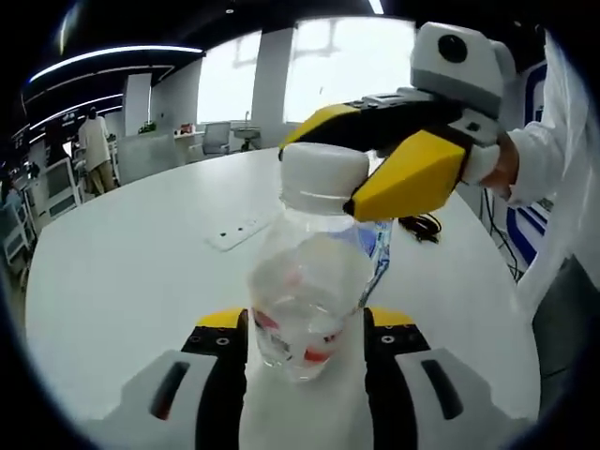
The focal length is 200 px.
Q1. The point at (248, 83) or the point at (181, 342), which one's closer?
A1. The point at (181, 342)

Q2. The point at (305, 79) is how far from the camera?
A2. 2255 millimeters

Q3. Checking: how far is the point at (348, 210) from my camera right now?
A3. 63 millimeters

Q4. Which sits further from the lens, the point at (470, 269) or the point at (319, 56)?
A4. The point at (319, 56)

Q5. What distance separates the point at (163, 313) from the camera?
A5. 162 millimeters

Q6. Estimate the real-world distance between the point at (248, 83) and the point at (305, 79).
A6. 1112 millimeters

Q7. Estimate the distance that separates the point at (348, 210) and the point at (319, 56).
A7. 3020 millimeters

